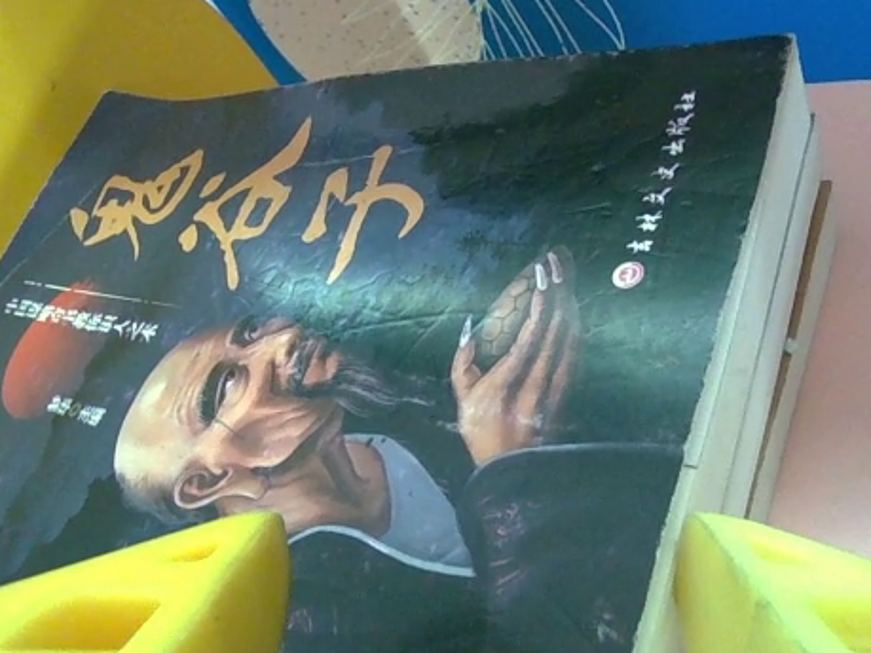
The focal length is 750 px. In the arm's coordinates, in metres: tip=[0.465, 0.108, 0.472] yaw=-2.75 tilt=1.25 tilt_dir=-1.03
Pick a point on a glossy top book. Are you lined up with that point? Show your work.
Glossy top book: at (441, 207)
Where the gripper would land, going straight down: (534, 600)
Gap right in the image ≈ -0.010 m
Gap up in the image ≈ 0.075 m
Image right, in the arm's axes = (cos(yaw), sin(yaw)) = (cos(-2.75), sin(-2.75)) = (-0.924, -0.382)
Image up, in the arm's axes = (-sin(yaw), cos(yaw)) = (0.382, -0.924)
Move = gap right × image right + gap up × image up = -0.010 × (-0.924, -0.382) + 0.075 × (0.382, -0.924) = (0.038, -0.065) m
Target = tip + move = (0.465, 0.108) + (0.038, -0.065) = (0.503, 0.043) m
Distance to move = √(0.038² + (-0.065)²) = 0.075 m
Lined up (within 0.02 m)? 0.075 ≥ 0.02, so no
